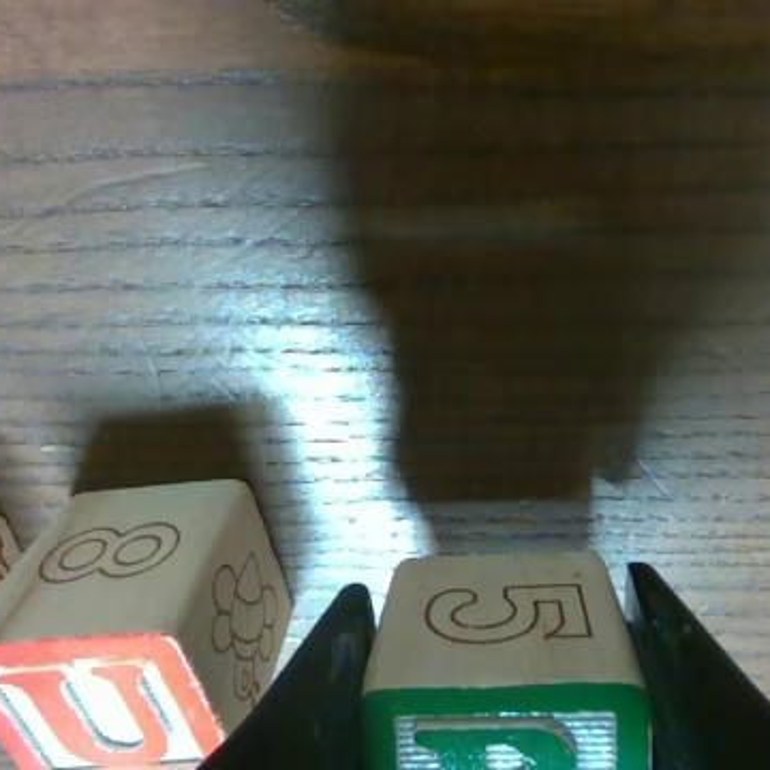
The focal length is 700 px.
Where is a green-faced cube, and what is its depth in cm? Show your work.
Position in the image: (497, 664)
Opposite edges: (368, 660), (636, 660)
Span in pixels = 636 - 368 = 268 px
Physical span ~ 3.0 cm
Distance = focal length * physical span / span in pixels = 700 * 3.0 / 268 = 7.8 cm
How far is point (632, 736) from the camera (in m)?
0.072
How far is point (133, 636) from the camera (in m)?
0.081
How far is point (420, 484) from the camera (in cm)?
10.8
